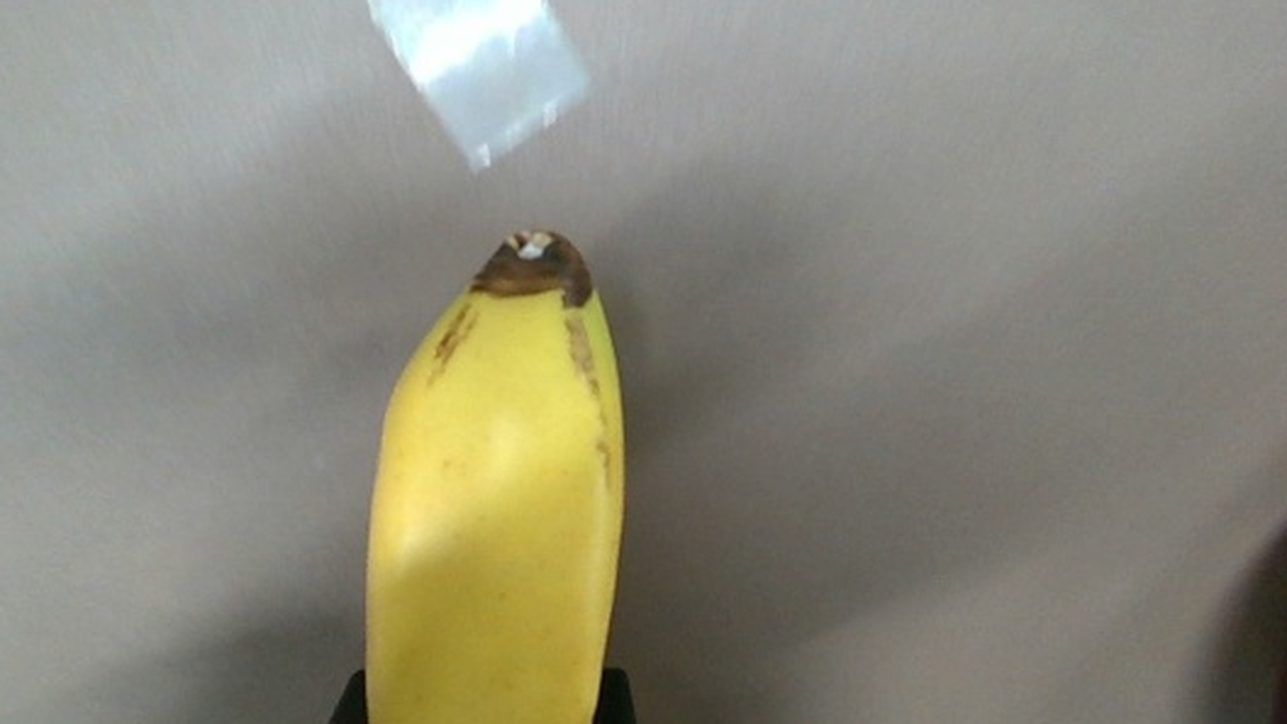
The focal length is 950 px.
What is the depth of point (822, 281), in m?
0.159
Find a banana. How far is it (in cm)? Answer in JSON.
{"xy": [496, 530], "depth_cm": 12.7}
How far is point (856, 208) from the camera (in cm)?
15.7
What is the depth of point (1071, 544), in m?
0.172
